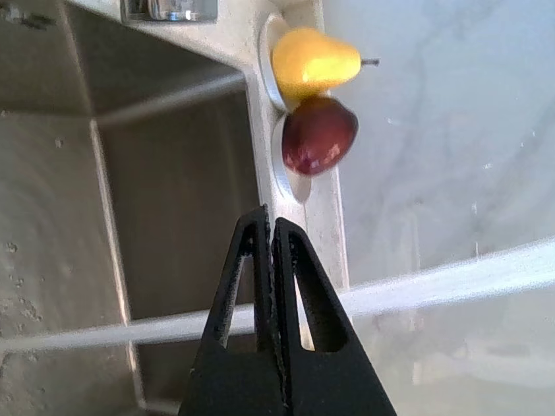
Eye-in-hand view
If the screen darkens row by row starting at the bottom, which of the yellow pear or the dark red apple goes dark first?
the dark red apple

After turning the picture upside down, would the dark red apple end up nearer the bottom edge than the yellow pear?
no

